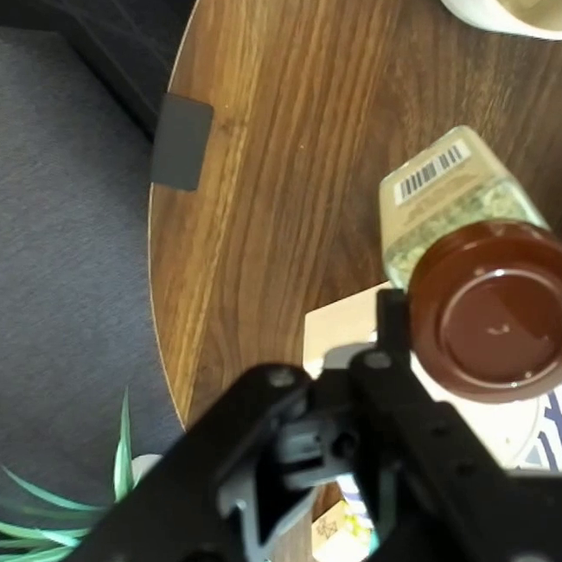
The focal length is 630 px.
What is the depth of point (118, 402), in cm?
111.5
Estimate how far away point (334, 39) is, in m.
0.337
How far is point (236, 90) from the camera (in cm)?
34.3
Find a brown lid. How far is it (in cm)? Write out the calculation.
Position in the image: (503, 298)
Edge pixels: (496, 221), (510, 400)
Span in pixels = √((510 − 496)² + (400 − 221)²) = 180 px
Actual span ≈ 4.4 cm
Distance = focal length × actual span / span in pixels = 630 × 4.4 / 180 = 15.4 cm
